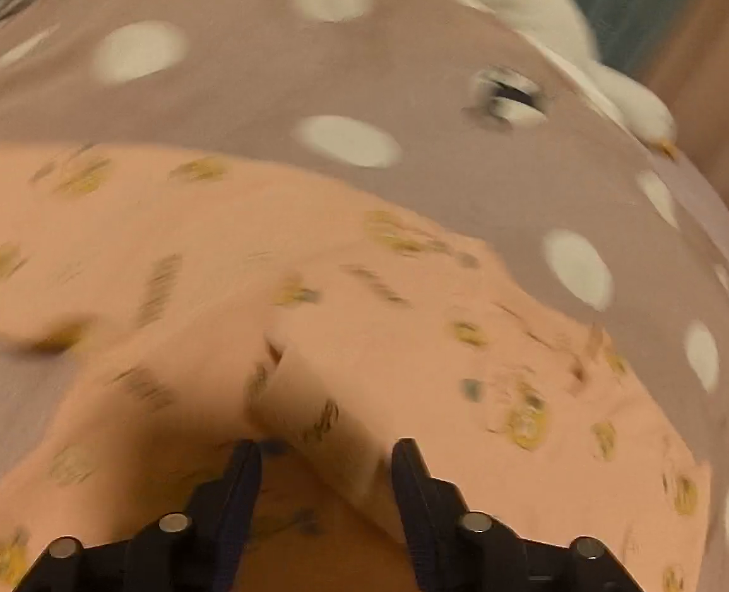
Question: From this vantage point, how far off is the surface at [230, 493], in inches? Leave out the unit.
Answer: 3.2

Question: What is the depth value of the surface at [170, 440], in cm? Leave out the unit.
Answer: 10.5

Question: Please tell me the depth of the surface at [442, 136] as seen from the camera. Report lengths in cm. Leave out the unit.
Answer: 29.1

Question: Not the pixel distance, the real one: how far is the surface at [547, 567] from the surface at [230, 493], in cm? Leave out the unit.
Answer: 7.7

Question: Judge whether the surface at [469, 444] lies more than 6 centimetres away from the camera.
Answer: yes

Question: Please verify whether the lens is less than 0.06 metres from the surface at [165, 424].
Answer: no

